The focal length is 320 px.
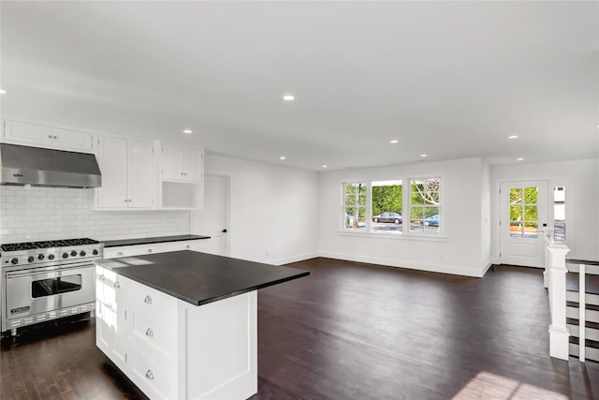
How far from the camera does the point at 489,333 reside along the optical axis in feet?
11.6

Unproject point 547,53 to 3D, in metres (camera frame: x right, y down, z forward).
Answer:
(1.62, -0.95, 2.08)

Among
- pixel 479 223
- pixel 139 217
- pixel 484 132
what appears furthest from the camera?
pixel 479 223

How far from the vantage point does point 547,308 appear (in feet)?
14.4

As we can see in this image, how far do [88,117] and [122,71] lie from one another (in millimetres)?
1635

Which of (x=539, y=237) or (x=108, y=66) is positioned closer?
(x=108, y=66)

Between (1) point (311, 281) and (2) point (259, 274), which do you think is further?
(1) point (311, 281)

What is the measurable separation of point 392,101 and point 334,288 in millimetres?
3478

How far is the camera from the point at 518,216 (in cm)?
736

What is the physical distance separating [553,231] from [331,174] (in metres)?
4.91

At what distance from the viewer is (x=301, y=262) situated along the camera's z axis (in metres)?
7.96

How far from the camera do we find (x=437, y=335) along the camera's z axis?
3.46m

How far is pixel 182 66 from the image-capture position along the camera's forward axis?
2.29 meters

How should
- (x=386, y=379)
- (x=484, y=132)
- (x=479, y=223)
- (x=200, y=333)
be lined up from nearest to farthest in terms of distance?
(x=200, y=333) < (x=386, y=379) < (x=484, y=132) < (x=479, y=223)

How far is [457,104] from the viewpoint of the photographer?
307cm

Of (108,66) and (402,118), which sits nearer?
(108,66)

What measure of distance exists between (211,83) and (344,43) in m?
1.20

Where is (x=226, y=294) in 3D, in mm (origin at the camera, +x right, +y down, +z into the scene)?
(-437, 562, 1894)

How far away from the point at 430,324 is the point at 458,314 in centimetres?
61

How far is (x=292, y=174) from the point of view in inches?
313

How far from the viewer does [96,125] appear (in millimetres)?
3980

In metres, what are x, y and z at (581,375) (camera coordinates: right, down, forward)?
(2.37, 1.47, 2.67)

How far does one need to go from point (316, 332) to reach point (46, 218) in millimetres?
3718
